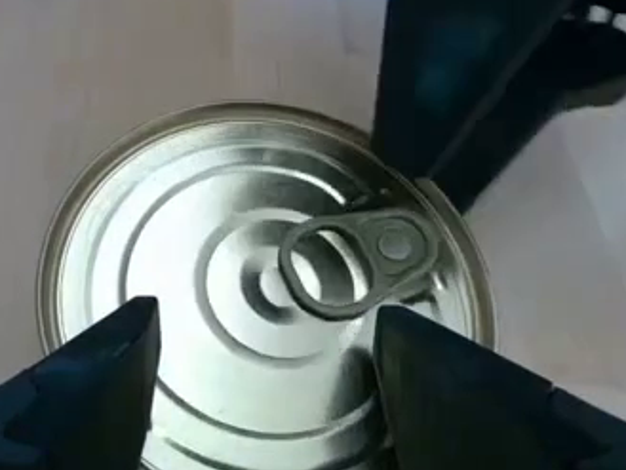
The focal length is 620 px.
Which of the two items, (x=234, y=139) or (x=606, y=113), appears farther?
(x=606, y=113)

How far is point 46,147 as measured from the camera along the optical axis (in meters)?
0.14

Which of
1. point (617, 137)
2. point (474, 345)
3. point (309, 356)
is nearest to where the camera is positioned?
point (474, 345)

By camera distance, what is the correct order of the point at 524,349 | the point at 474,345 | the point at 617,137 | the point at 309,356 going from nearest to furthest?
the point at 474,345
the point at 309,356
the point at 524,349
the point at 617,137

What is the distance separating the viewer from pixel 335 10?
0.697ft

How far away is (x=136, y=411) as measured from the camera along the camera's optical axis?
0.08 m

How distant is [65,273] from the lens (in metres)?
0.11

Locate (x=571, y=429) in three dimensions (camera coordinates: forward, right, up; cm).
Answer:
(7.0, 2.6, -2.0)

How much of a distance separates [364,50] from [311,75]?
0.087 feet

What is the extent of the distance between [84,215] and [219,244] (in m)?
0.03

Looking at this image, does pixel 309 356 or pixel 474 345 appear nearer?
pixel 474 345

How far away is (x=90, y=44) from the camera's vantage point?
163 mm

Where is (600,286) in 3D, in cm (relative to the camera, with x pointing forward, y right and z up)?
(19.1, 8.0, -1.5)

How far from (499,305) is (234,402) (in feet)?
0.29

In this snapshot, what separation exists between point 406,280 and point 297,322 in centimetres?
2.2

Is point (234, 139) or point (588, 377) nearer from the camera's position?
point (234, 139)

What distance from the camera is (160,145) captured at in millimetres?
124

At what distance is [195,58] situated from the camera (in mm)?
176

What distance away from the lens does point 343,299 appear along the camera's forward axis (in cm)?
12.3

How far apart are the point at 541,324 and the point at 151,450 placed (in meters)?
0.11

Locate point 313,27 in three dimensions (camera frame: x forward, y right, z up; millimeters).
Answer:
(203, -1, 68)

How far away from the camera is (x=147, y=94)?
16.2 centimetres

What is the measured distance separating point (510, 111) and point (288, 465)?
0.324 feet
